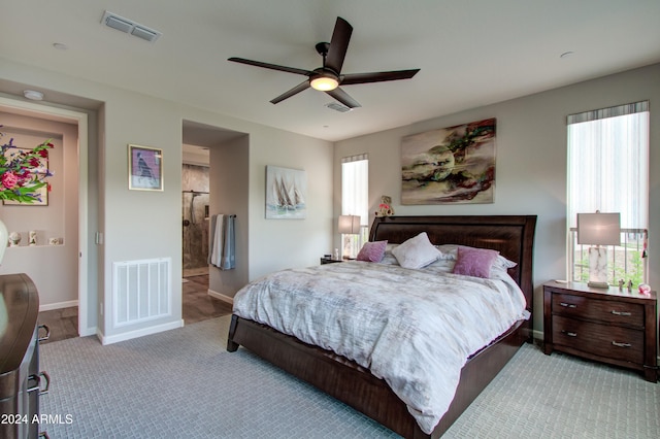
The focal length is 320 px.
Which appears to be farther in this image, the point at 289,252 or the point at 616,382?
the point at 289,252

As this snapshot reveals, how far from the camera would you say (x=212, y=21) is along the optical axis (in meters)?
2.41

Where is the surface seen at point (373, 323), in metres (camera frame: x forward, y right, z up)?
(2.21, 0.30, -0.72)

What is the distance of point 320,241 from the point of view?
597cm

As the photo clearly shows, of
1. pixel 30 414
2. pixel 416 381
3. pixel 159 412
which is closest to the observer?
pixel 30 414

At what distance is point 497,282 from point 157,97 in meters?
4.40

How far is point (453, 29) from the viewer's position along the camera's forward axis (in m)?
2.50

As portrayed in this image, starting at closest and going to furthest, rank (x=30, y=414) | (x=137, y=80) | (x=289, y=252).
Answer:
(x=30, y=414) → (x=137, y=80) → (x=289, y=252)

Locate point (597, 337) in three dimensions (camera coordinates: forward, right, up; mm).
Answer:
(2979, 2506, -1106)

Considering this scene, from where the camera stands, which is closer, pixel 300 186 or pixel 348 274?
pixel 348 274

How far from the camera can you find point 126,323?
145 inches

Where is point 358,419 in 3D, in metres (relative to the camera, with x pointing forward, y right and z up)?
(2.23, 0.20, -1.41)

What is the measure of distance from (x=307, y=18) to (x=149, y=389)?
318cm

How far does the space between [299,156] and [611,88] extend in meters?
4.16

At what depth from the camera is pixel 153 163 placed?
3.87m

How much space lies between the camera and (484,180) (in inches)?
165

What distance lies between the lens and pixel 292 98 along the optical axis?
12.8ft

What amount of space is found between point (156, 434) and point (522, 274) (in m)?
3.78

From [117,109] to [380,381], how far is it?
391 cm

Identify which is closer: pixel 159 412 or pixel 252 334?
pixel 159 412

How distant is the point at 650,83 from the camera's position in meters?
3.08

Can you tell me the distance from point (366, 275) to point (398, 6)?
239 cm

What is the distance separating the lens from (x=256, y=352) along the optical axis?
306 cm
